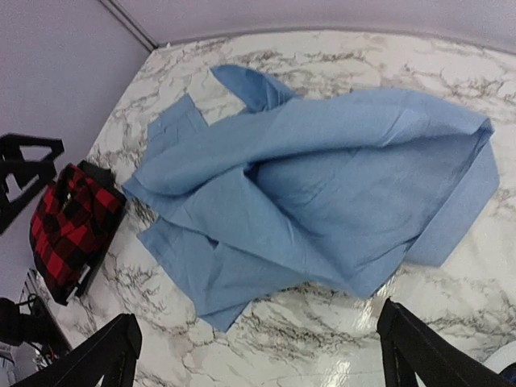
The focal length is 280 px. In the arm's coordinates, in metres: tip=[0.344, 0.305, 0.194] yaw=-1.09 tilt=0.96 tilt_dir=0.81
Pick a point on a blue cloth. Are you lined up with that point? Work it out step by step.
Blue cloth: pixel (282, 195)
Where the gripper would land if lowered straight down: (333, 316)
Offset right in the image ≈ -0.030 m
Offset up in the image ≈ 0.115 m
Image right, in the arm's axes = (cos(yaw), sin(yaw)) = (cos(-1.09), sin(-1.09)) = (0.462, -0.887)
Image up, in the arm's axes = (-sin(yaw), cos(yaw)) = (0.887, 0.462)
Move = offset right × image right + offset up × image up = -0.030 × (0.462, -0.887) + 0.115 × (0.887, 0.462) = (0.088, 0.080) m
Target = tip + move = (0.344, 0.305) + (0.088, 0.080) = (0.432, 0.385) m
Distance to move = √(0.088² + 0.080²) = 0.119 m
Lined up (within 0.02 m)? 0.119 ≥ 0.02, so no
